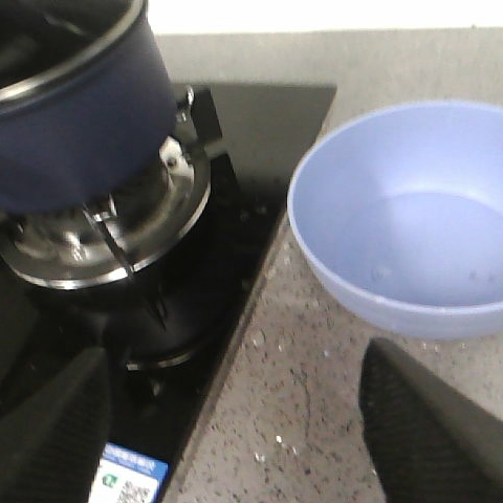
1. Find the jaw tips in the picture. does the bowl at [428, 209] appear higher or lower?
higher
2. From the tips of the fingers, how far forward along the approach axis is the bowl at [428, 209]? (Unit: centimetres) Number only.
21.2
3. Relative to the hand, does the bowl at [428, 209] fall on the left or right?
right
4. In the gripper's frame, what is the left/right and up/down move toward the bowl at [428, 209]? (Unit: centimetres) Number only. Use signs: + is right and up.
(12.3, -2.5)
